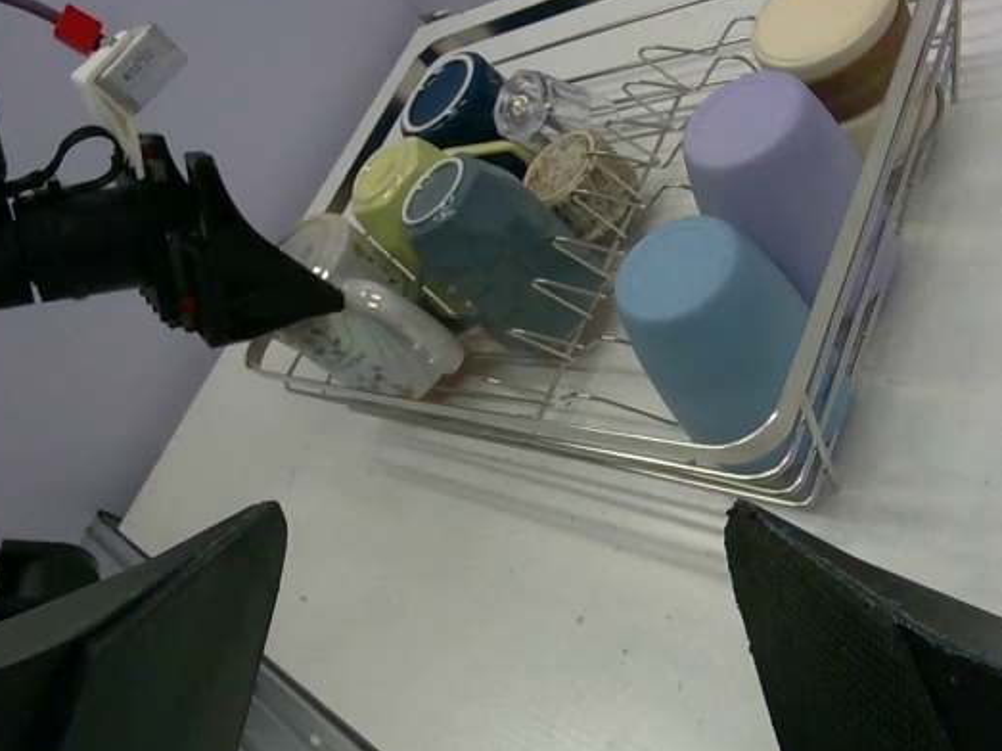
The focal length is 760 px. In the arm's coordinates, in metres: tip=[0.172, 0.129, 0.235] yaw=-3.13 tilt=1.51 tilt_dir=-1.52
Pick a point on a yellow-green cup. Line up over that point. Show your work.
Yellow-green cup: pixel (393, 167)
Going straight down, the gripper lands at: (864, 697)
Offset right in the image ≈ -0.161 m
Offset up in the image ≈ 0.313 m
Image right, in the arm's axes = (cos(yaw), sin(yaw)) = (cos(-3.13), sin(-3.13)) = (-1.000, -0.012)
Image up, in the arm's axes = (-sin(yaw), cos(yaw)) = (0.012, -1.000)
Move = offset right × image right + offset up × image up = -0.161 × (-1.000, -0.012) + 0.313 × (0.012, -1.000) = (0.165, -0.311) m
Goal = tip + move = (0.172, 0.129) + (0.165, -0.311) = (0.337, -0.182) m
Distance to move = √(0.165² + (-0.311)²) = 0.352 m
Already lined up (within 0.02 m)? 0.352 ≥ 0.02, so no
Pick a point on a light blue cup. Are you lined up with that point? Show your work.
Light blue cup: pixel (713, 317)
Going straight down, the gripper lands at: (864, 697)
Offset right in the image ≈ 0.014 m (measured in the arm's xy plane; from this camera angle, the point appears left of the landing spot)
Offset up in the image ≈ 0.104 m
Image right, in the arm's axes = (cos(yaw), sin(yaw)) = (cos(-3.13), sin(-3.13)) = (-1.000, -0.012)
Image up, in the arm's axes = (-sin(yaw), cos(yaw)) = (0.012, -1.000)
Move = offset right × image right + offset up × image up = 0.014 × (-1.000, -0.012) + 0.104 × (0.012, -1.000) = (-0.013, -0.104) m
Goal = tip + move = (0.172, 0.129) + (-0.013, -0.104) = (0.159, 0.025) m
Distance to move = √((-0.013)² + (-0.104)²) = 0.105 m
Lined up (within 0.02 m)? 0.105 ≥ 0.02, so no
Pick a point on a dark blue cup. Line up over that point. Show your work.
Dark blue cup: pixel (449, 113)
Going straight down, the gripper lands at: (864, 697)
Offset right in the image ≈ -0.144 m
Offset up in the image ≈ 0.385 m
Image right, in the arm's axes = (cos(yaw), sin(yaw)) = (cos(-3.13), sin(-3.13)) = (-1.000, -0.012)
Image up, in the arm's axes = (-sin(yaw), cos(yaw)) = (0.012, -1.000)
Move = offset right × image right + offset up × image up = -0.144 × (-1.000, -0.012) + 0.385 × (0.012, -1.000) = (0.149, -0.383) m
Goal = tip + move = (0.172, 0.129) + (0.149, -0.383) = (0.321, -0.254) m
Distance to move = √(0.149² + (-0.383)²) = 0.411 m
Already lined up (within 0.02 m)? 0.411 ≥ 0.02, so no
